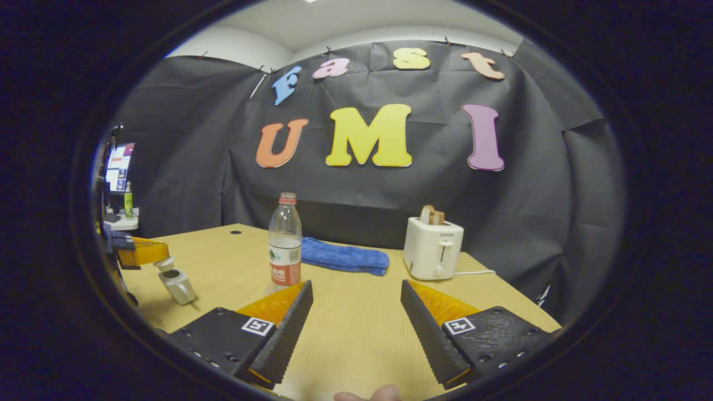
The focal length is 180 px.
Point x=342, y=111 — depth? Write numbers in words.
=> Seventy-four centimetres.
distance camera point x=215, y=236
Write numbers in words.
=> Fifty-nine centimetres.
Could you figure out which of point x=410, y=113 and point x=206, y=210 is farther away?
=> Point x=206, y=210.
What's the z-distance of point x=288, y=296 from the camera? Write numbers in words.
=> Eleven centimetres.
